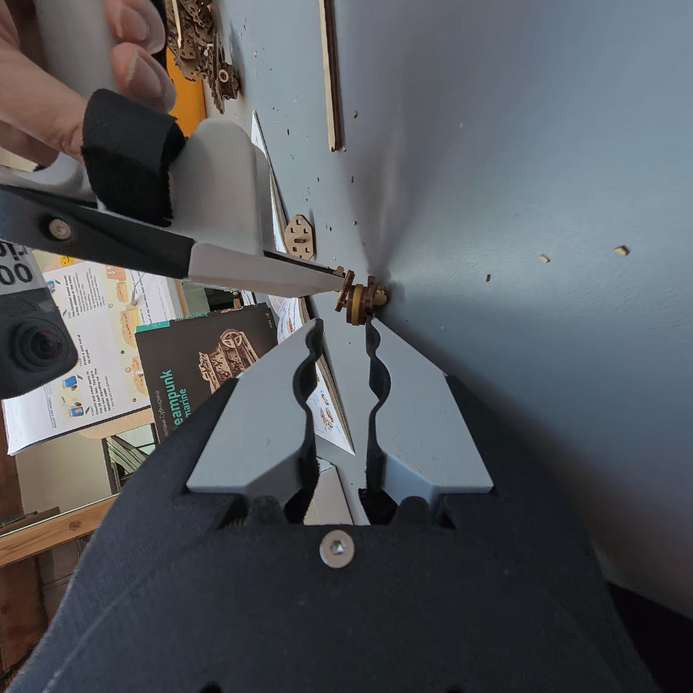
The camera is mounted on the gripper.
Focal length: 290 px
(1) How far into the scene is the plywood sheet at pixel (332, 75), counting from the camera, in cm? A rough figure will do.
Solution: roughly 13cm
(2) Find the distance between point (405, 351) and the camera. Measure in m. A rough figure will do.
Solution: roughly 0.11m
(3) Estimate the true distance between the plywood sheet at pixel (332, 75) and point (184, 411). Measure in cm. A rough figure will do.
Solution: roughly 36cm
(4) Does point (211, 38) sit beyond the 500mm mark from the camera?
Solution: no
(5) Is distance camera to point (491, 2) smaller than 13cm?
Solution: yes
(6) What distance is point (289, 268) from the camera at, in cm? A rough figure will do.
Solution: roughly 13cm
